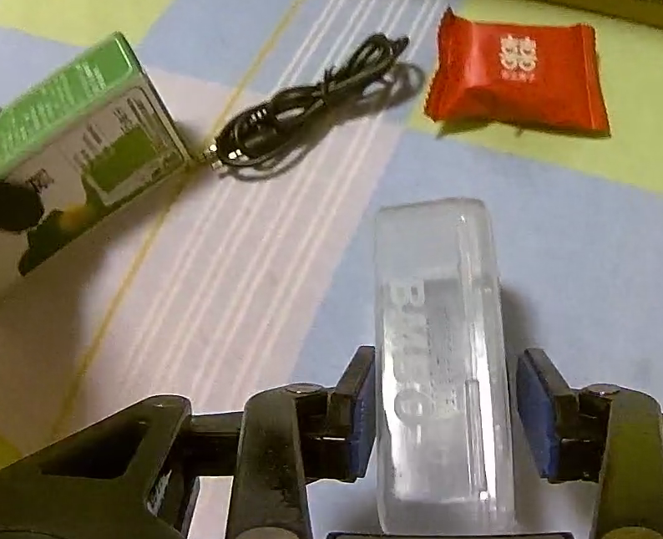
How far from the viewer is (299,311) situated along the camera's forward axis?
0.214 meters

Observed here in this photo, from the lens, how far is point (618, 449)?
7.6 cm

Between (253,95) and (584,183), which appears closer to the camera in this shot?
(584,183)

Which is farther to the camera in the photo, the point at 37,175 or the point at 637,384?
the point at 37,175

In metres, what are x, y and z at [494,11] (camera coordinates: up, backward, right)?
(0.113, -0.252, 0.069)

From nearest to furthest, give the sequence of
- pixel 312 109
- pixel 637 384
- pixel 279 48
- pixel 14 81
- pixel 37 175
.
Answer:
pixel 637 384 → pixel 37 175 → pixel 312 109 → pixel 279 48 → pixel 14 81

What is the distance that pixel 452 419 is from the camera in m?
0.125

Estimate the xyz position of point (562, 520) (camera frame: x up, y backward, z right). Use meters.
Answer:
(-0.072, -0.159, 0.062)

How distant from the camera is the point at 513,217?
0.697 ft

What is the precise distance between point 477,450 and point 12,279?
0.659 ft

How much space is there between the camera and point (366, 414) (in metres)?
0.116

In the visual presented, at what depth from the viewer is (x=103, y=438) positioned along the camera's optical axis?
0.085 metres

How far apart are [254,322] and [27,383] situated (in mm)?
98

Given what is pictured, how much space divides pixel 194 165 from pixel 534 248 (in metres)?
0.136

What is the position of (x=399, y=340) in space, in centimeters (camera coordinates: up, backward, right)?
(-1.5, -13.3, 1.4)

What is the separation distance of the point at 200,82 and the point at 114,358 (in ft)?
0.405

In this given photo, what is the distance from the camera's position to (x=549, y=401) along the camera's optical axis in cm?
10.4

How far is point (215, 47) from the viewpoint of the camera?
0.273m

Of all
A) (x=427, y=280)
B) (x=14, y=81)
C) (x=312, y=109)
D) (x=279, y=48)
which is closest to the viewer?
(x=427, y=280)

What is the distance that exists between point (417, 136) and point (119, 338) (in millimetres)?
134

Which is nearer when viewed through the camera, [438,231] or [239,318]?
[438,231]

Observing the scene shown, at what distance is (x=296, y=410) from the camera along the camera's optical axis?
99mm

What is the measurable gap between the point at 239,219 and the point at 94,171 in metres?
0.059
